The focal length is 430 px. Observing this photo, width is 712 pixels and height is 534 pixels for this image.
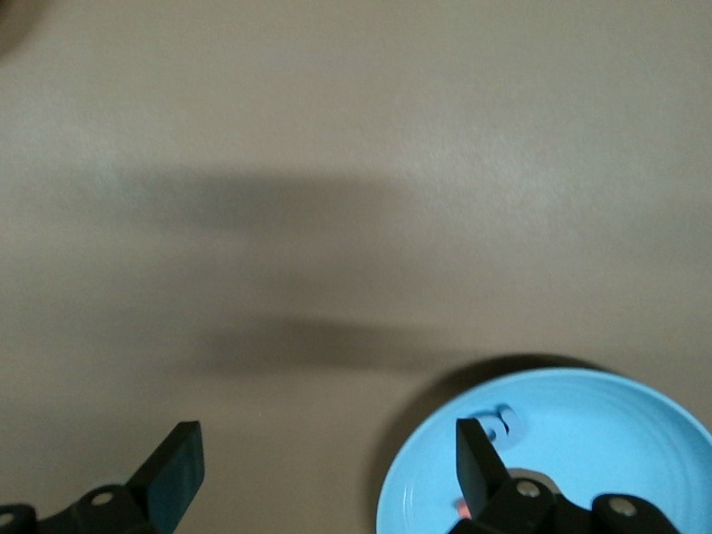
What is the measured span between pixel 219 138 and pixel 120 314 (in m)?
0.12

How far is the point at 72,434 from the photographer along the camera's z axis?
277 millimetres

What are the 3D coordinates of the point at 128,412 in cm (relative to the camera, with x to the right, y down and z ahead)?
(-14.6, 9.1, 27.1)

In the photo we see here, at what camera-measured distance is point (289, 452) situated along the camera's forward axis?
0.875 ft

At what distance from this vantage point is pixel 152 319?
258 millimetres

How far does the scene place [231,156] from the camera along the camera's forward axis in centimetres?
23.8

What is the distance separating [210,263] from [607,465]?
25.9 centimetres

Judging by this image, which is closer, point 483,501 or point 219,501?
point 483,501

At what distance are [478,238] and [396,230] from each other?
0.148 ft

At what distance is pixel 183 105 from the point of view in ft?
0.77

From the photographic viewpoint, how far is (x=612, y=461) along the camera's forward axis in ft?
0.81

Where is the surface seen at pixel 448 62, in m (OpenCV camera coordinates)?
(0.047, -0.106, 0.221)

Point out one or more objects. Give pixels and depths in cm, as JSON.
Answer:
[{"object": "sky blue plate", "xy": [601, 423], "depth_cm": 24.2}]

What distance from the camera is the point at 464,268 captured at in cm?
23.9

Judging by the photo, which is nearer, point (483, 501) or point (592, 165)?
point (483, 501)

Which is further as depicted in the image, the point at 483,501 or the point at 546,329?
the point at 546,329

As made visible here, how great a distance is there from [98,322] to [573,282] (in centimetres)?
27.9

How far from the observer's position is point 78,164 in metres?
0.24
